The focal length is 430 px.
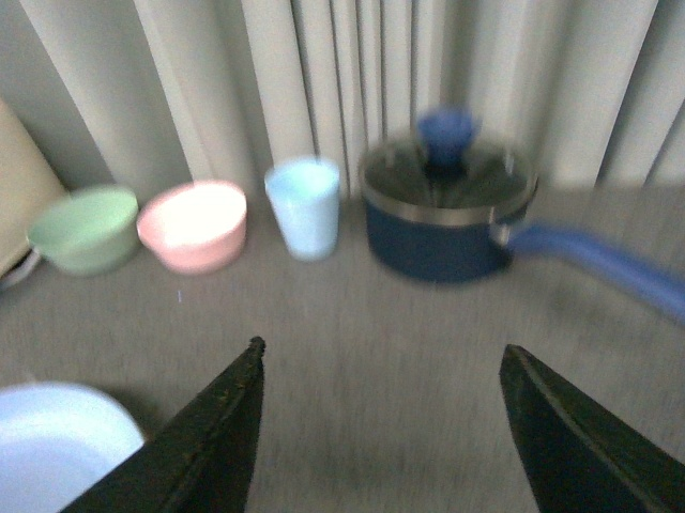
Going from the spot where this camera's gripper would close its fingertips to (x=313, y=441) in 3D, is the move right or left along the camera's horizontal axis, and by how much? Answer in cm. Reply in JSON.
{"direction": "left", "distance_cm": 2.9}

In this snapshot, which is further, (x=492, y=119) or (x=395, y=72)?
(x=492, y=119)

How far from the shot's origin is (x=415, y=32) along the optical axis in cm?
42.9

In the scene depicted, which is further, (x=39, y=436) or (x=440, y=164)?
(x=440, y=164)

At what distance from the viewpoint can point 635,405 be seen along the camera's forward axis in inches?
12.13

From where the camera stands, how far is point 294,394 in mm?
333

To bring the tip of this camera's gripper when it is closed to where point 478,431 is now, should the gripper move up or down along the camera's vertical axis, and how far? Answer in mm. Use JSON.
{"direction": "down", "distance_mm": 96}

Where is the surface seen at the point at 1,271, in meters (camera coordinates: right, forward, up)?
(-0.366, 0.453, -0.011)

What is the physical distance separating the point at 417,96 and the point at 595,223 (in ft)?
0.81

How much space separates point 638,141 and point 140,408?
593 millimetres

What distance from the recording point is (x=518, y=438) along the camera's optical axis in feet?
0.30

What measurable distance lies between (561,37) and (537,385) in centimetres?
49.9

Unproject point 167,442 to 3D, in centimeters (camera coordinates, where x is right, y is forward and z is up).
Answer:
(-2.7, 6.6, -2.8)

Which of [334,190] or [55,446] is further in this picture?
[334,190]

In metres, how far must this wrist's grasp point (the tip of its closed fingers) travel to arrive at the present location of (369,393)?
0.24

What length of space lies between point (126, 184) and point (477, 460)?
1.673 feet

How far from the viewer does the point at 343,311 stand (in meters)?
0.41

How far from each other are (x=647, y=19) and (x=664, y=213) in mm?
210

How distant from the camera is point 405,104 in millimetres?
470

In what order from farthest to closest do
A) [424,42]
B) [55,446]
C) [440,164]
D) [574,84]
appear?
[574,84] → [424,42] → [440,164] → [55,446]

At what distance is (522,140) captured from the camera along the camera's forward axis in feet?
1.73

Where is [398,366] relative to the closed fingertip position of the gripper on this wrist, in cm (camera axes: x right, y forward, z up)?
(3.8, 24.7, -6.3)

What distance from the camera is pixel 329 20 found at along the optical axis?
0.41m

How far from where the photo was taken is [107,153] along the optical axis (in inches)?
20.33

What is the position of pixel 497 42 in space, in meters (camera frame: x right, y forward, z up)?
(0.161, 0.441, 0.230)

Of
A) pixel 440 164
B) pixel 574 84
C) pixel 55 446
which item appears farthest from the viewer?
pixel 574 84

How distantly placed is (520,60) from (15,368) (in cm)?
58.0
